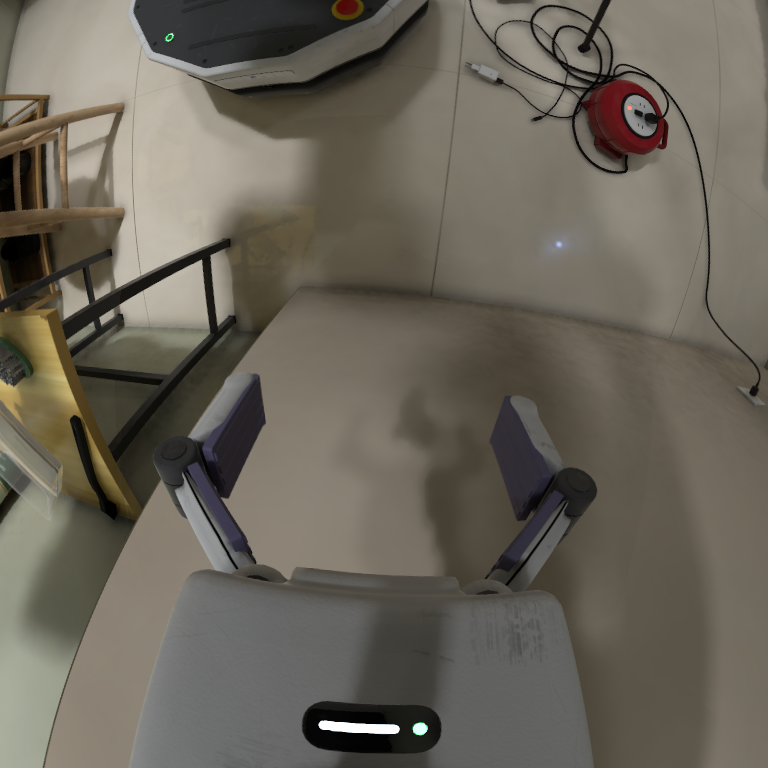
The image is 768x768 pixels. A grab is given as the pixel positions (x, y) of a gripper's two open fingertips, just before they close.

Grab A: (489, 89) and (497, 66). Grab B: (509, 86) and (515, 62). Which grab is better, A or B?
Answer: A

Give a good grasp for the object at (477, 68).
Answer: [[478, 84], [492, 64]]

